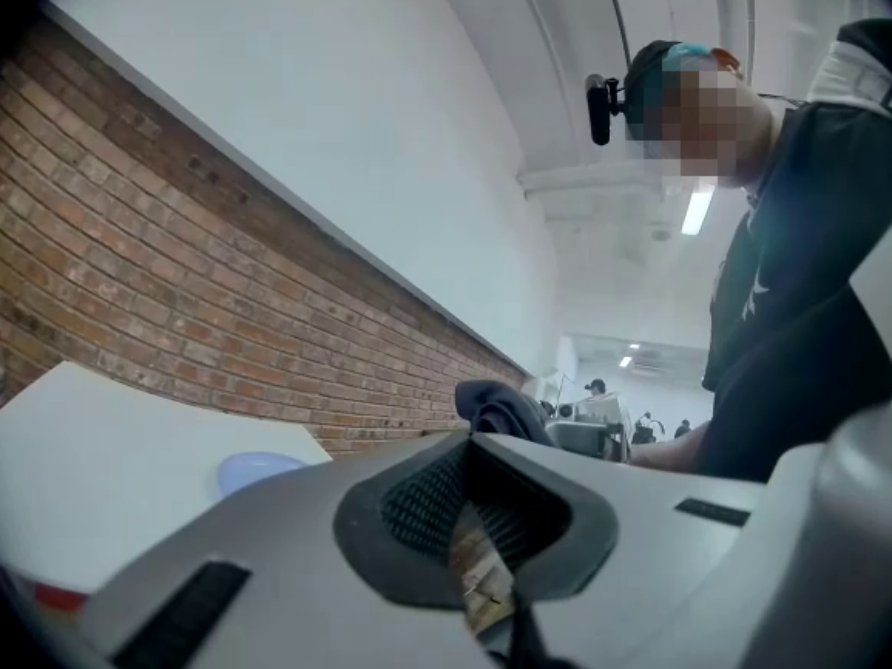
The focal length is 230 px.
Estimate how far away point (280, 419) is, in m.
0.674
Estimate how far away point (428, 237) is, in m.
1.016
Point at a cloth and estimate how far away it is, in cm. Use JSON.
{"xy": [489, 405], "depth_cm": 21.1}
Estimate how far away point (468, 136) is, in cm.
115.8
